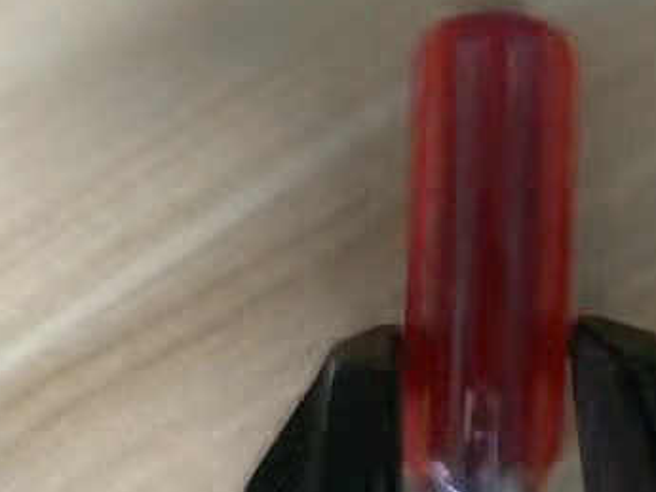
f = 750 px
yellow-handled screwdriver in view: false
